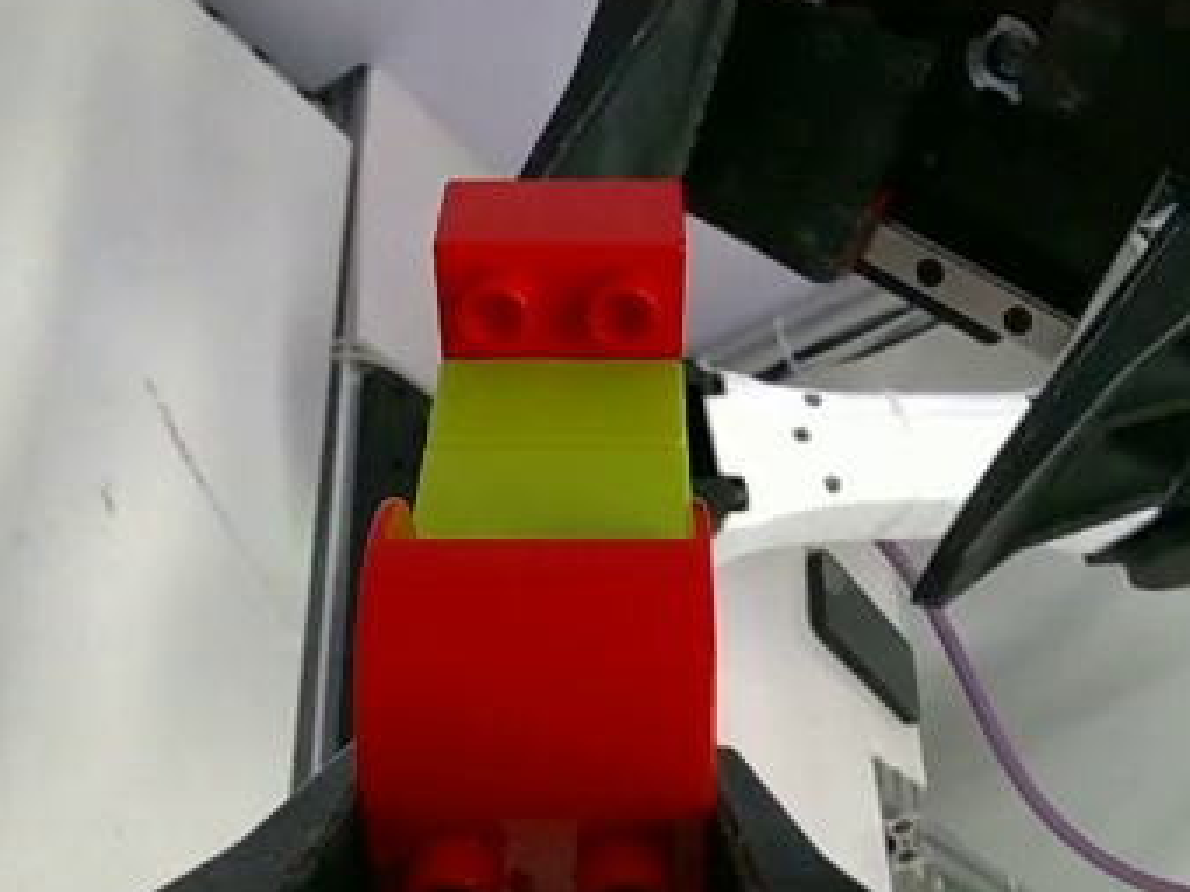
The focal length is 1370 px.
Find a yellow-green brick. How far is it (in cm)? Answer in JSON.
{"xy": [572, 452], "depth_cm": 15.0}
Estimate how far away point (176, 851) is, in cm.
43.8
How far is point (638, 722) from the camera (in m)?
0.120
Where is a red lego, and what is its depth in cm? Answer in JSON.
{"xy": [554, 271], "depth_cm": 16.0}
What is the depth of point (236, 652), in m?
0.491
